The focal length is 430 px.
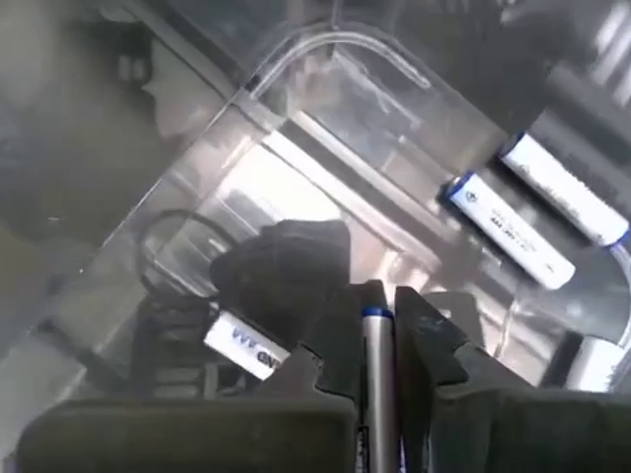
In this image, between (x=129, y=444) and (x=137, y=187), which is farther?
(x=137, y=187)

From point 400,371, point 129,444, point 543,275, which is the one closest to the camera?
point 129,444

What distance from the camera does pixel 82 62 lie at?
0.141m

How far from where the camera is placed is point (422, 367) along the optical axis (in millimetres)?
67

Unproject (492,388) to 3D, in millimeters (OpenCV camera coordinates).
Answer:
(25, 21, 60)

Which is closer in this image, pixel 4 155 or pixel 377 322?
pixel 377 322

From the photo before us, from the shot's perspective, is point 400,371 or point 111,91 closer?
point 400,371

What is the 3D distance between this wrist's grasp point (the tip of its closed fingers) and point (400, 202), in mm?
45

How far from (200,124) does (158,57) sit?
0.090 feet

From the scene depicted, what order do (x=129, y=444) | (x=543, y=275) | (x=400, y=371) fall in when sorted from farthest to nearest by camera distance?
(x=543, y=275) > (x=400, y=371) > (x=129, y=444)

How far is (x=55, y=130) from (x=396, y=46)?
0.116 m

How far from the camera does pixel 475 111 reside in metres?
0.141

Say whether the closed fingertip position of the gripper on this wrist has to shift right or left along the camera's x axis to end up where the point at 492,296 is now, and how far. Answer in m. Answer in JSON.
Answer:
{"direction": "right", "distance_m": 0.046}

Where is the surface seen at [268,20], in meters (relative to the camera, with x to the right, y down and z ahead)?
(-0.016, -0.073, 0.142)

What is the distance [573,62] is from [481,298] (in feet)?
0.285

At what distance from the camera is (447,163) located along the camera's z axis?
0.456ft

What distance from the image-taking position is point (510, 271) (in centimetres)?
13.7

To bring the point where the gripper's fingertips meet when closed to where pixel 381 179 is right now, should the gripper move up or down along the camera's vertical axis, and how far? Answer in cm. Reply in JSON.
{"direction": "up", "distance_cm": 3.7}

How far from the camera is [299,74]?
140 mm

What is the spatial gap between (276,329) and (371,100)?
81 millimetres

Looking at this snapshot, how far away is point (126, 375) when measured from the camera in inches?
5.20

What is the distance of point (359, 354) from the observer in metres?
0.072

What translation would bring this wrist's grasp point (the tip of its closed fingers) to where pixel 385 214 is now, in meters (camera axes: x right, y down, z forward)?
(0.012, -0.026, 0.029)

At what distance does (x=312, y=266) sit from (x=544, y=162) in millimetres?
79

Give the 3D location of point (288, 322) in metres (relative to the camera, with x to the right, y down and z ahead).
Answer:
(-0.008, 0.027, 0.135)

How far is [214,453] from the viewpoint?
0.117ft

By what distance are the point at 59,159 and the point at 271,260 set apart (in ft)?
0.252
